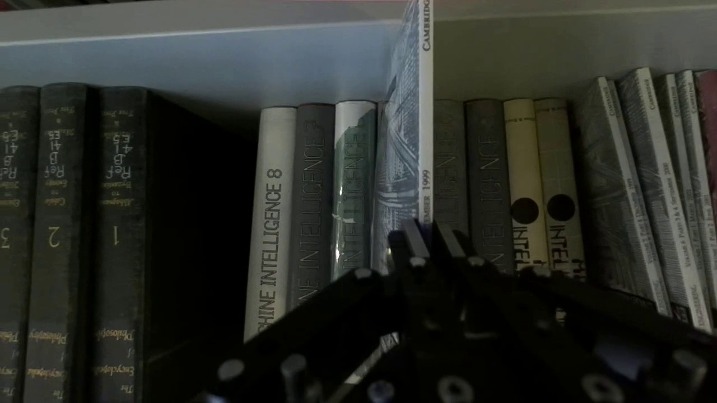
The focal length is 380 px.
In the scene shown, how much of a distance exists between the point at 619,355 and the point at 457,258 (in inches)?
1.95

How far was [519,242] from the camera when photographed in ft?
1.104

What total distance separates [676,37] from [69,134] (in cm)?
44.2

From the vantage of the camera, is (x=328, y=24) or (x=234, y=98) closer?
(x=328, y=24)

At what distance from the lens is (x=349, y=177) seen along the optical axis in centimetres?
35.2

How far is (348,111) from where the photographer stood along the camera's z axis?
35.8cm

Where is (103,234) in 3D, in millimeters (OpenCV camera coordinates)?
(-206, 27, 317)

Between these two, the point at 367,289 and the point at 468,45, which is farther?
the point at 468,45

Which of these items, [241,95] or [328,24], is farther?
[241,95]

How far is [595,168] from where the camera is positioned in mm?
317

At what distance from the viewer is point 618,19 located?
0.221m

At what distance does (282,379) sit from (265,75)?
266mm

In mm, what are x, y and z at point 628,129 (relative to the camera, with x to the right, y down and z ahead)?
(214, -56, 298)

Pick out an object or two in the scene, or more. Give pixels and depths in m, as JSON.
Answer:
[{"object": "book", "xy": [426, 112], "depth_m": 0.161}]

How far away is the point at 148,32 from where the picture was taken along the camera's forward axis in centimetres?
24.8

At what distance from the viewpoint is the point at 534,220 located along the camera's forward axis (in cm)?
33.5

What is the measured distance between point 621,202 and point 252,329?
32.8 centimetres

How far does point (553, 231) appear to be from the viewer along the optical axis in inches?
13.13
